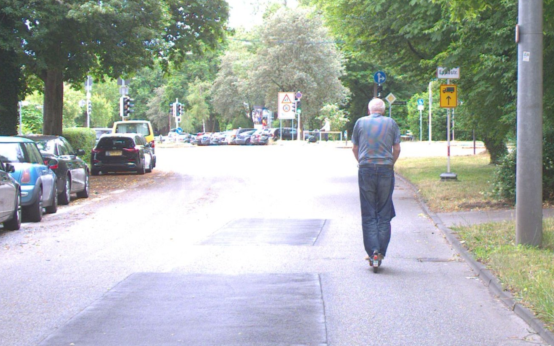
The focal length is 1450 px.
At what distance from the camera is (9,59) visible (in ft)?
142

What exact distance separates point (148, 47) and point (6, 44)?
6595 millimetres

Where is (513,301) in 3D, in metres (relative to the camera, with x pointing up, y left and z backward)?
(-1.15, -2.14, -13.06)

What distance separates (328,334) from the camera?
1094cm

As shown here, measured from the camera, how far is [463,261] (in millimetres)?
17486

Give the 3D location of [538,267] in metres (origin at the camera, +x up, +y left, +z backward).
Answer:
(-0.94, -2.61, -14.41)

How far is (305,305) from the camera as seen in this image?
1273cm

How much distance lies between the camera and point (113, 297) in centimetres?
1335

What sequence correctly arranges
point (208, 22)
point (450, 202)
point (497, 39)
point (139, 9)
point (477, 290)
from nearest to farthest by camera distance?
point (477, 290)
point (450, 202)
point (497, 39)
point (139, 9)
point (208, 22)

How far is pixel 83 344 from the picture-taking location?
10.5 meters

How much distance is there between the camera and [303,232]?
21.6 meters

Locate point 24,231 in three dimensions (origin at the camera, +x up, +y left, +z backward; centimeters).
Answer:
(-87, 379, -2191)

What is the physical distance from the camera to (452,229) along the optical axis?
2305cm

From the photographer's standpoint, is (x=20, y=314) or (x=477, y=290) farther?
(x=477, y=290)

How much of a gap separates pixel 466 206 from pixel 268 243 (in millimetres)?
9191

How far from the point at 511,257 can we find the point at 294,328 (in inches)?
198

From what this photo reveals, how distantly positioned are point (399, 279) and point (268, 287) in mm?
1833

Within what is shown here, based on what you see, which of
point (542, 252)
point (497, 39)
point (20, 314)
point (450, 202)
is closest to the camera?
point (20, 314)

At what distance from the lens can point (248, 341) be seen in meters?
10.5

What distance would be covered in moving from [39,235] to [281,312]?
32.3 ft

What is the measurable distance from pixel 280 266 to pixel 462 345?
619 centimetres

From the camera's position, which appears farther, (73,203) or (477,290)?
(73,203)
